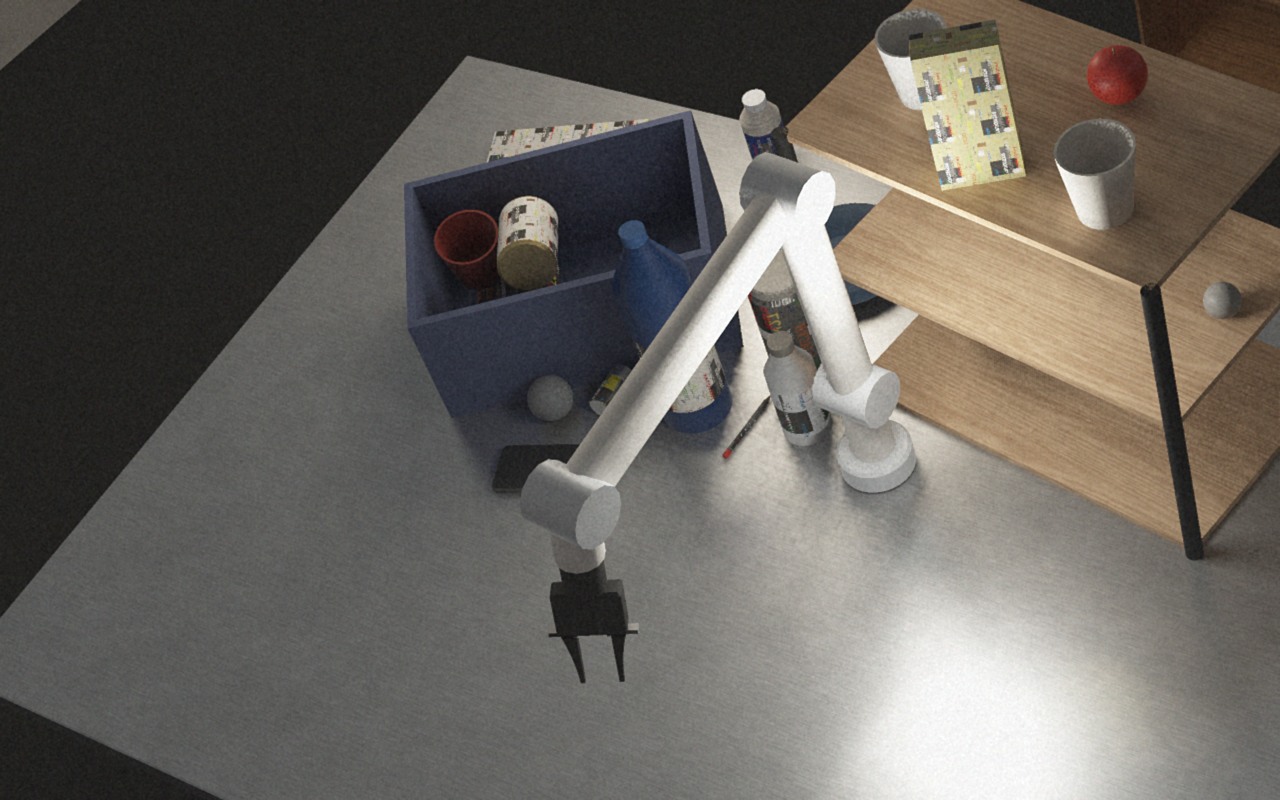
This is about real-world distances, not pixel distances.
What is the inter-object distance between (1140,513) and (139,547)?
1243 mm

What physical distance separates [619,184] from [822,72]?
60.65 inches

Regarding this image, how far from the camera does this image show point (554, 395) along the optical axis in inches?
122.87

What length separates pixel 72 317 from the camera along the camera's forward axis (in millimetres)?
4843

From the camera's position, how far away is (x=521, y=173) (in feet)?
10.669

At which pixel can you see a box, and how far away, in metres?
[967,104], 2.548 metres

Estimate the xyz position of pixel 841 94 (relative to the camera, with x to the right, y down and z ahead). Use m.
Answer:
(0.219, -0.332, 2.774)

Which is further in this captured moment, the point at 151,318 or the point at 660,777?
the point at 151,318

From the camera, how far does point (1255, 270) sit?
8.968 feet

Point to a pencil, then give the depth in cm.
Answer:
[745, 428], 306.1 cm

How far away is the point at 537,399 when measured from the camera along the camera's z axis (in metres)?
3.124

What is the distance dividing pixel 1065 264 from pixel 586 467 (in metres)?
0.645

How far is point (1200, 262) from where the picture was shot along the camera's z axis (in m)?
2.761

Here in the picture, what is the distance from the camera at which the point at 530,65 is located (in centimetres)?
497.5

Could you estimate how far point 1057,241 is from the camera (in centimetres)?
254.9

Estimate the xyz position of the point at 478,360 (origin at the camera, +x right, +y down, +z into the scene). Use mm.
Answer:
(-198, -49, 3138)

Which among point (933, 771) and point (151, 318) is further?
point (151, 318)

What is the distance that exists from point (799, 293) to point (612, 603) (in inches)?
16.01

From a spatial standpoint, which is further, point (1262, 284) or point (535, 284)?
point (535, 284)
